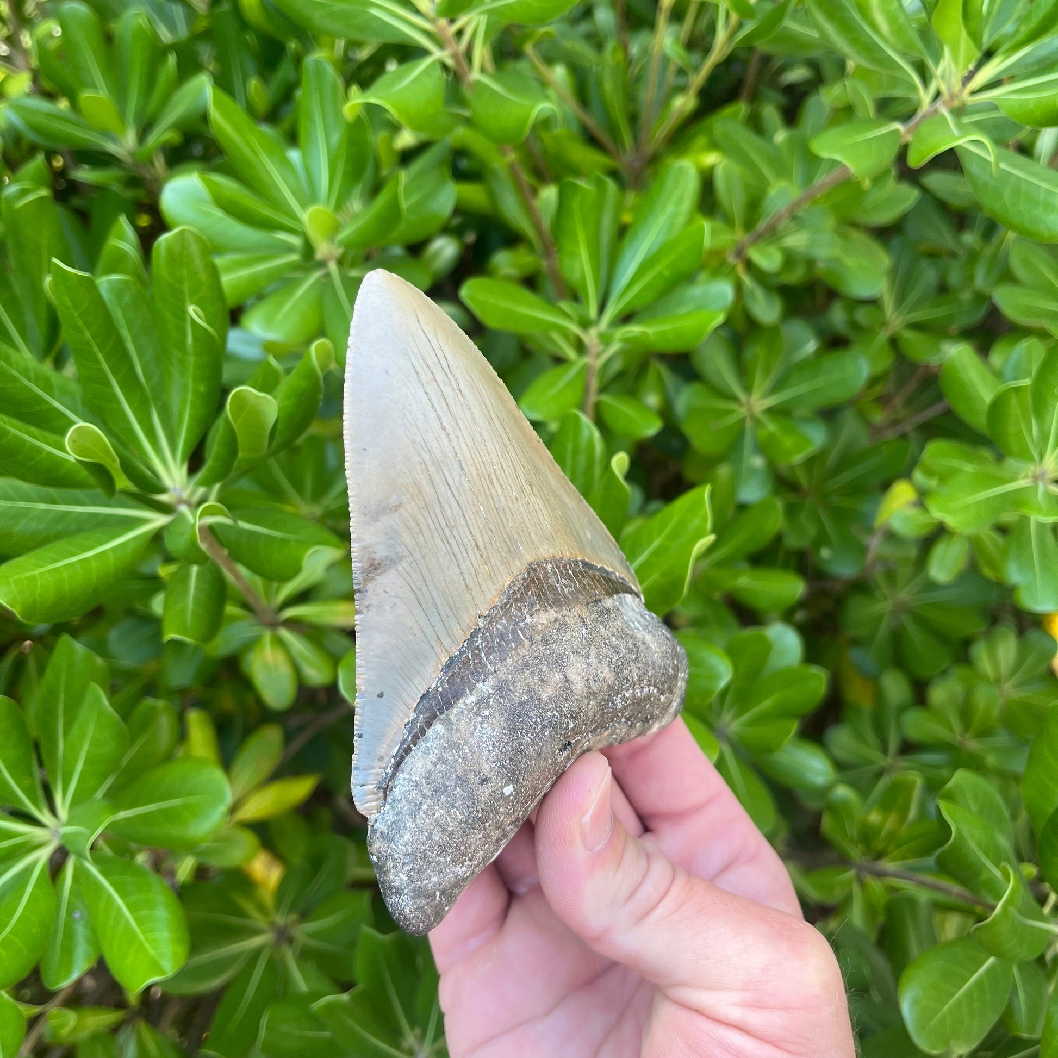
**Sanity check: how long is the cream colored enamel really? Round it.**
My estimate is 0.12 m.

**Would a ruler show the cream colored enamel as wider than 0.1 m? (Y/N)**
N

